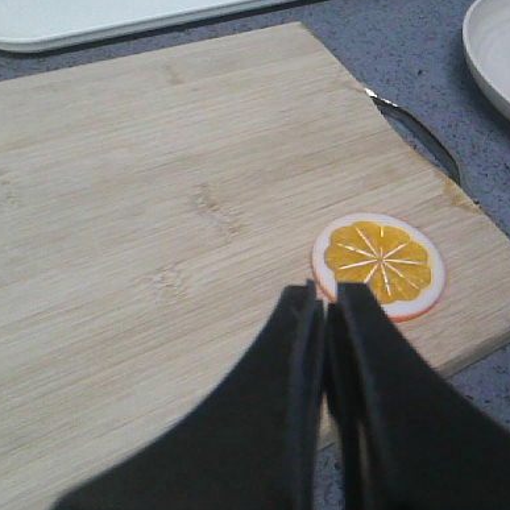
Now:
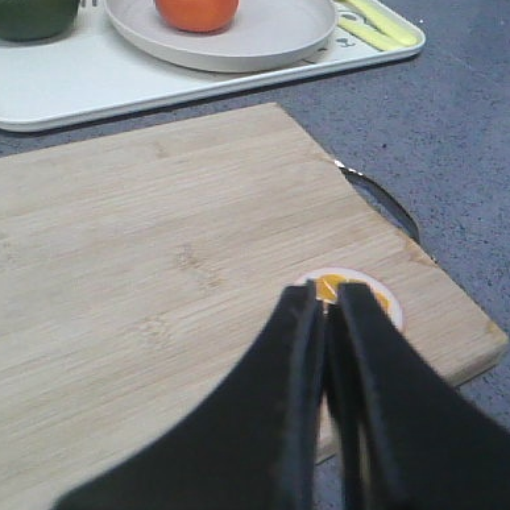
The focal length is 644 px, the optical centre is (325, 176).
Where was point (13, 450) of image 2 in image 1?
[16, 417]
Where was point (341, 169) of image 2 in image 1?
[374, 99]
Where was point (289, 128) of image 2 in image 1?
[315, 52]
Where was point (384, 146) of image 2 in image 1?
[419, 73]
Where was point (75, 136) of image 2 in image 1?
[80, 58]
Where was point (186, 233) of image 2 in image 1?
[203, 172]
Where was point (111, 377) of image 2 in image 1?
[122, 335]
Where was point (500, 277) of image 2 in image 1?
out of view
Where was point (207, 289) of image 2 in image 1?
[227, 235]
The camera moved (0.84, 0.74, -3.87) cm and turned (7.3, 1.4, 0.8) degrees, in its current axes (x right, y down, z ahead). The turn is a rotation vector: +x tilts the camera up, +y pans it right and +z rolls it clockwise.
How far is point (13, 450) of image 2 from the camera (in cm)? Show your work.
Same point in image 1: (16, 417)
Lens distortion: small
Corrected for the turn = (16, 417) rotated by (-7.3, -1.4, -0.8) degrees = (-19, 524)
Parallax in y = 524 − 450 = 74 px
Pixels from centre = 524 − 176 = 348 px
Depth = (focal length × move down − pixels from centre × move ahead) / parallax = (644 × 0.74 − 348 × (-3.87)) / 74 = (476.56 − (-1346.76)) / 74 = 1823.32 / 74 = 24.6 cm
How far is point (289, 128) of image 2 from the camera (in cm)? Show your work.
Same point in image 1: (315, 52)
Lens distortion: small
Corrected for the turn = (315, 52) rotated by (-7.3, -1.4, -0.8) degrees = (298, 136)
Parallax in x = 298 − 289 = 9 px, too small to triangulate
Depth by eye ≈ 44.4 cm
